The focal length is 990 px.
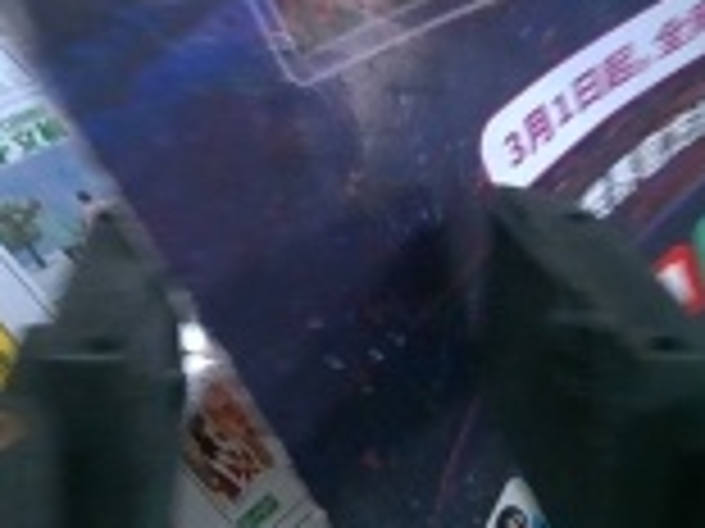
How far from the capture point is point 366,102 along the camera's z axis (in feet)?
0.302

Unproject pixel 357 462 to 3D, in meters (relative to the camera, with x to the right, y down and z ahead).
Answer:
(0.000, 0.019, 0.098)

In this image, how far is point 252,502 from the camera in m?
0.117

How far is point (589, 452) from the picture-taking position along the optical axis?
0.079 metres

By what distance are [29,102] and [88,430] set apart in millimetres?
81

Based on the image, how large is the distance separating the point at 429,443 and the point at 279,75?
0.041 m

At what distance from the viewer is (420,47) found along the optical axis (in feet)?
0.313

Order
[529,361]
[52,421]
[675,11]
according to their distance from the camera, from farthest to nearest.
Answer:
[675,11]
[529,361]
[52,421]

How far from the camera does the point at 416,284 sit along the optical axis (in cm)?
9.9

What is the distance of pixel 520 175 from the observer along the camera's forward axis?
0.362ft

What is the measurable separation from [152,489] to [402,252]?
0.035 m

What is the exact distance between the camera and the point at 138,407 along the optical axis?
0.239 feet

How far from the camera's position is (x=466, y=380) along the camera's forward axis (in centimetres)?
10.3

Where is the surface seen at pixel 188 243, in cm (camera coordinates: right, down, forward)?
(-1.4, -0.2, 8.4)

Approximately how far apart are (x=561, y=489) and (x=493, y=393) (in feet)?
0.052

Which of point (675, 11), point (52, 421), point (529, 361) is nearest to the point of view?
point (52, 421)

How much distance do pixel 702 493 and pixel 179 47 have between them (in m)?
0.052

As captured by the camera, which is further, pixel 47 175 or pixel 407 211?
pixel 47 175

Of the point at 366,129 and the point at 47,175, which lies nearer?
the point at 366,129

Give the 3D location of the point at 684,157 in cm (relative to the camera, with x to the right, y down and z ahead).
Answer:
(4.1, -1.4, 13.0)

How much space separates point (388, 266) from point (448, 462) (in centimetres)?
2.2

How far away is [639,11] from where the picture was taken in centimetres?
11.4
